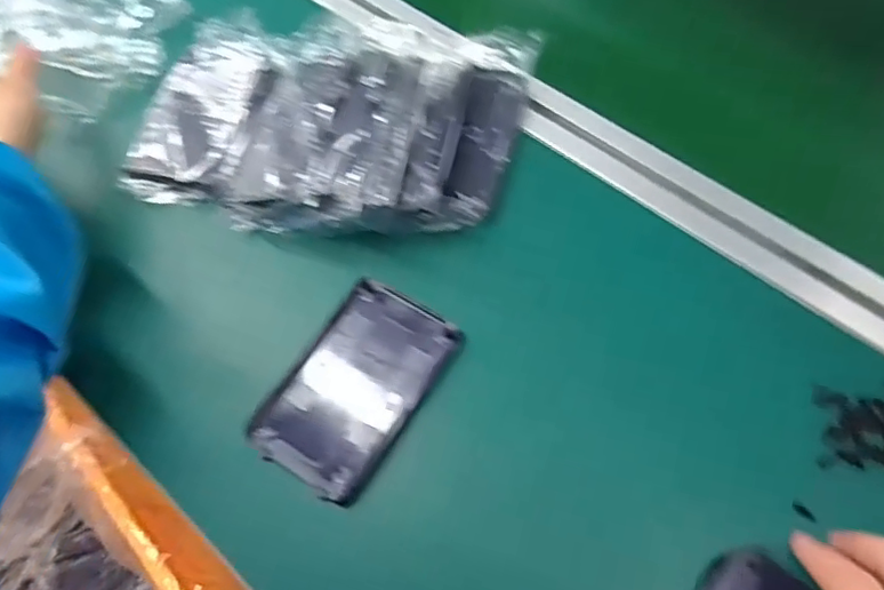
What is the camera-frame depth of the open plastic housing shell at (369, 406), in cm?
34.5
